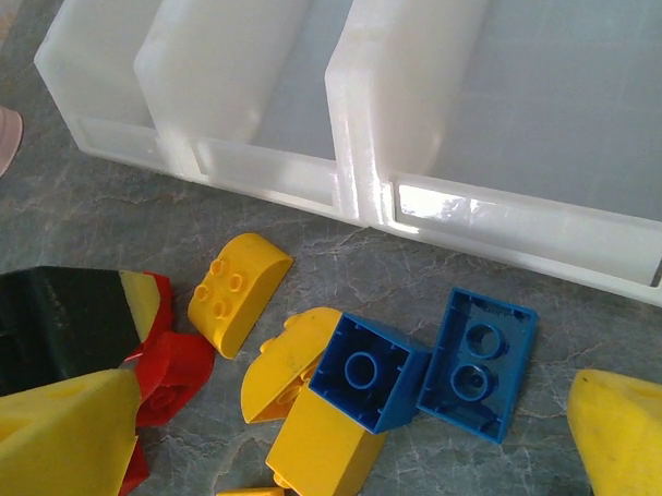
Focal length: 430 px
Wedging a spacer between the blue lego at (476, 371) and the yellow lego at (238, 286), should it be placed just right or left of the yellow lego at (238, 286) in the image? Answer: right
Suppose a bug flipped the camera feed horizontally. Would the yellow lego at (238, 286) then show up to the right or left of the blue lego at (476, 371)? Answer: right
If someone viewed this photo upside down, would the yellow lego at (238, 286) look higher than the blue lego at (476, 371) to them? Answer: no
